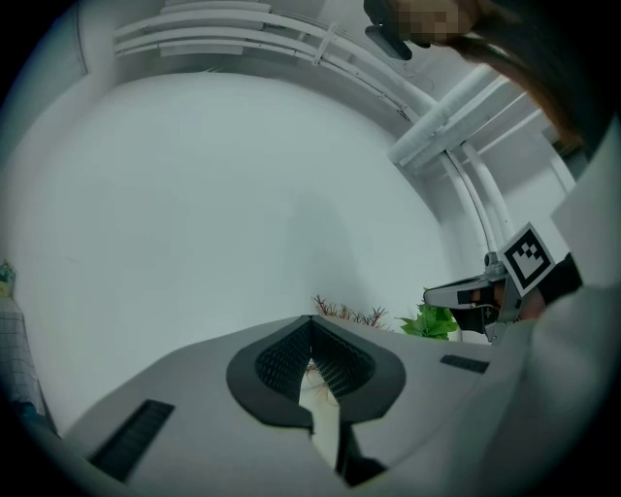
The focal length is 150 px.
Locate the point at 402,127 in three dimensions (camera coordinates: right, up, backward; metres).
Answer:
(0.996, 1.278, -1.163)

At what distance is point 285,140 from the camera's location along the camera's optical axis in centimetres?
59.7

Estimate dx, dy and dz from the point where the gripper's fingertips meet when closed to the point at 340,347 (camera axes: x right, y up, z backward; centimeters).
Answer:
(1.0, -0.6, 3.5)

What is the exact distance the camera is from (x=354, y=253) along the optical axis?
540mm

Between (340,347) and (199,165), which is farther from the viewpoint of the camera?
(199,165)

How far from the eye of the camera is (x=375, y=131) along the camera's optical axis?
1056 millimetres

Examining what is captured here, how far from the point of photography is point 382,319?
0.487 m

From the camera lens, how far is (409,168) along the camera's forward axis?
1002 mm

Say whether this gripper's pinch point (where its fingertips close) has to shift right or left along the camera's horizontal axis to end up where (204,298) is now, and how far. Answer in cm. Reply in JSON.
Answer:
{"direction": "left", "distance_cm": 27.9}

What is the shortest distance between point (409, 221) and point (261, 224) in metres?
0.833

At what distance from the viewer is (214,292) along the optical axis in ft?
1.094

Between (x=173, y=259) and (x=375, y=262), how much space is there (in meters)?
0.684

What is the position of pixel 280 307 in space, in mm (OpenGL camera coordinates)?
(-80, -171, -388)

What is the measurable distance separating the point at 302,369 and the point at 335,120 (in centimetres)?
125.0

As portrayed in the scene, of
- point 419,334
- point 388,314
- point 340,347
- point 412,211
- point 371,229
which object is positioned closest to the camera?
point 340,347

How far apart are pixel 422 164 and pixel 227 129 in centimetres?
134.7

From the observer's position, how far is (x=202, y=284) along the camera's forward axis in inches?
12.84

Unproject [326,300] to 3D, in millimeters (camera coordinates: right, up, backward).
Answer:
(53, -171, -442)

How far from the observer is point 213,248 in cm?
36.5

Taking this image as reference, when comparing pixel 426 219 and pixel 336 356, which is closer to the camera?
pixel 336 356

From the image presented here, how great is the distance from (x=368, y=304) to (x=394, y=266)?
0.238 m

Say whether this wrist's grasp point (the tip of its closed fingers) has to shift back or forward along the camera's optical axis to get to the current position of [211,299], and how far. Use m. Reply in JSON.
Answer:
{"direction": "forward", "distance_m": 0.215}

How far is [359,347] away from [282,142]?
29.77 inches

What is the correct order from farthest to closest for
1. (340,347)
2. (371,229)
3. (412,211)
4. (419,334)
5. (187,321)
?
(412,211) > (371,229) > (419,334) > (187,321) > (340,347)

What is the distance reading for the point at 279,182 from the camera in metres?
0.513

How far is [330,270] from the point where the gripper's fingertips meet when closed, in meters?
0.376

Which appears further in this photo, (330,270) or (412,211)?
(412,211)
